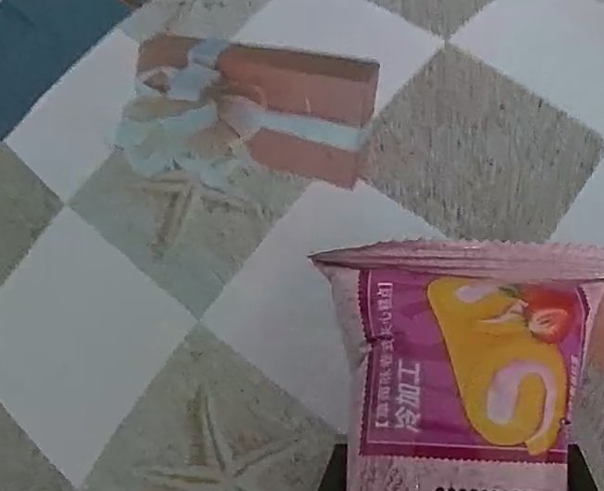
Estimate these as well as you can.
Is the spot at (386, 42) set back farther from the camera than the spot at (513, 356)? yes
From where this photo was taken, how far away is the pink swiss-roll packet at (467, 448)? No need to be exact. approx. 9 centimeters
Say whether the spot at (7, 343) sits closer to the lens than the spot at (456, 0) does. yes
Looking at this photo, what's the depth of the spot at (351, 294)? No need to be exact. approx. 11 centimeters
the depth at the spot at (47, 130)? No need to be exact. approx. 20 centimeters
How far does the camera sit from the spot at (442, 192)? No need to be exact. approx. 16 centimeters
